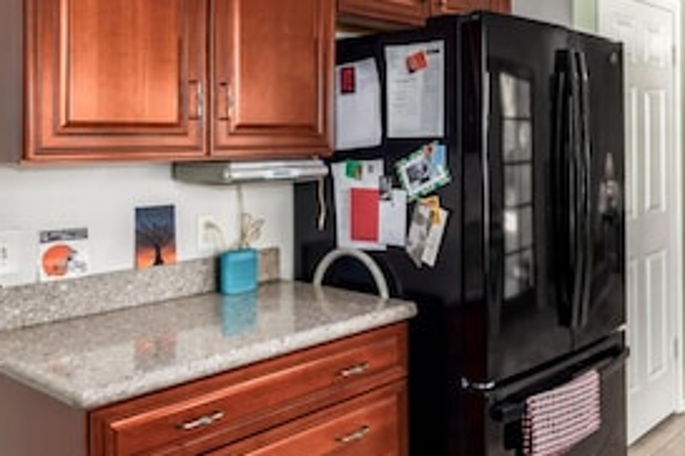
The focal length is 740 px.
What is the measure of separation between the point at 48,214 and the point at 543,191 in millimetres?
1456

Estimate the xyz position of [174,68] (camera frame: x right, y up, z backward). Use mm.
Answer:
(-436, 431, -2005)

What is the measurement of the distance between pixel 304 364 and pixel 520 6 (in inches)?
70.4

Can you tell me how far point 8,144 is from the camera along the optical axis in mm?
1873

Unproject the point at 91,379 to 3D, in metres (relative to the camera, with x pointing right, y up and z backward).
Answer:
(-0.51, -0.30, -1.70)

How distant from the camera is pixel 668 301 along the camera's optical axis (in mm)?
3554

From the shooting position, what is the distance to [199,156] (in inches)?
82.4

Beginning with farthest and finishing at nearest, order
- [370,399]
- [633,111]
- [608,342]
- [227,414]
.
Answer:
1. [633,111]
2. [608,342]
3. [370,399]
4. [227,414]

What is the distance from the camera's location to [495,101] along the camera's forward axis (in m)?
2.13

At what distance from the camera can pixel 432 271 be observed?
2.27 meters

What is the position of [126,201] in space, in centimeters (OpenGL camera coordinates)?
(-63, 9, -234)

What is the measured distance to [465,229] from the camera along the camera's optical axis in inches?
85.4

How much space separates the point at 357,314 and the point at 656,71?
6.97ft

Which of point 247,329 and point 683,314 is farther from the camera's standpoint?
point 683,314

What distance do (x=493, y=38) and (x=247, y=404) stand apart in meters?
1.20

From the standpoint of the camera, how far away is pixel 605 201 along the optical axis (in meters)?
2.59

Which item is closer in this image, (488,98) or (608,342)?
(488,98)

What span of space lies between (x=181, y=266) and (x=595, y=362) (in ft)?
4.75

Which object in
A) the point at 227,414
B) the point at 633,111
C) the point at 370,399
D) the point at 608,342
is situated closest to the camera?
the point at 227,414

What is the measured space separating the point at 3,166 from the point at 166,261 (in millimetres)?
564

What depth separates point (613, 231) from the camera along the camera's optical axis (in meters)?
2.64

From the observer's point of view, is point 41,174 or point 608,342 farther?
point 608,342

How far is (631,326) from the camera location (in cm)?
327
